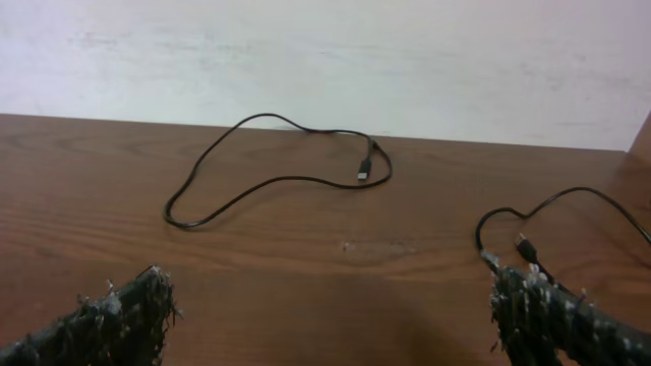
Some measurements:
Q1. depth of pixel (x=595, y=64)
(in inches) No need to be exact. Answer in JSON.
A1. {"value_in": 21}

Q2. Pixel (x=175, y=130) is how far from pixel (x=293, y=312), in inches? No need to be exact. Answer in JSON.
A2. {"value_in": 18}

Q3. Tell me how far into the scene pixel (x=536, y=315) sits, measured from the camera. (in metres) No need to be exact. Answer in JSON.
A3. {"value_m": 0.07}

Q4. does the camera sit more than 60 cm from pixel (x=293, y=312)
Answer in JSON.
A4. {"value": false}

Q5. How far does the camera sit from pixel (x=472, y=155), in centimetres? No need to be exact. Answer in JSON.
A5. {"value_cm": 57}

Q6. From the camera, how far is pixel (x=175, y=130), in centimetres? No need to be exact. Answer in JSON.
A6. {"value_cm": 60}

